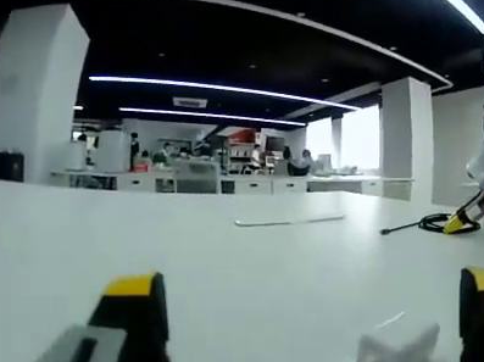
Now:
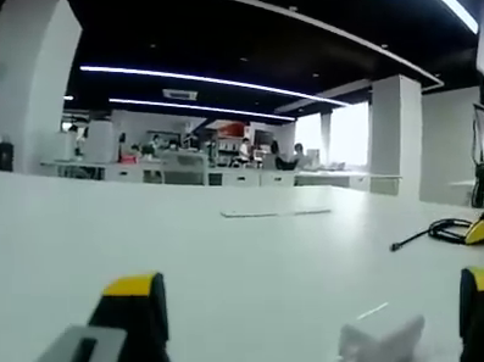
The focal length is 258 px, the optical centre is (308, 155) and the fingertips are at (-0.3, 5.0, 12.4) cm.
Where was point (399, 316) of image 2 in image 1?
[415, 324]
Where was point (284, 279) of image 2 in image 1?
[299, 289]
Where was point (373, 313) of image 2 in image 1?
[390, 323]
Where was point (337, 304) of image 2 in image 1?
[351, 313]
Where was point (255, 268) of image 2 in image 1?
[269, 278]
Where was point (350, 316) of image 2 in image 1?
[367, 326]
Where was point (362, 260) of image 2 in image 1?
[377, 267]
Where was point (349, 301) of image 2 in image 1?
[364, 310]
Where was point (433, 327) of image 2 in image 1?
[447, 334]
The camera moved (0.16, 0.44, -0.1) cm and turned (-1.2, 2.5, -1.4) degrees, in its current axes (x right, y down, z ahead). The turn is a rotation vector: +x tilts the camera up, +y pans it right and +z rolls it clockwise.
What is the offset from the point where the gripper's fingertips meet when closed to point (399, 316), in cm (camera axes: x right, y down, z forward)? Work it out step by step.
In image 1: (415, 324)
Lens distortion: too large to triangulate
Depth ~ 13.2 cm
Right of the camera ~ 5.7 cm
Down from the camera ~ 10.1 cm
From the fingertips = (right, down, depth) - fingertips = (5.7, 10.1, 13.2) - (-0.3, 5.0, 12.4) = (6.0, 5.1, 0.8) cm
Between the fingers? no
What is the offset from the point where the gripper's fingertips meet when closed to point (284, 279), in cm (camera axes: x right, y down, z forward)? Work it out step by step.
In image 1: (299, 289)
Lens distortion: too large to triangulate
Depth ~ 26.8 cm
Right of the camera ~ -2.7 cm
Down from the camera ~ 14.1 cm
From the fingertips = (right, down, depth) - fingertips = (-2.7, 14.1, 26.8) - (-0.3, 5.0, 12.4) = (-2.4, 9.1, 14.4) cm
Between the fingers? no
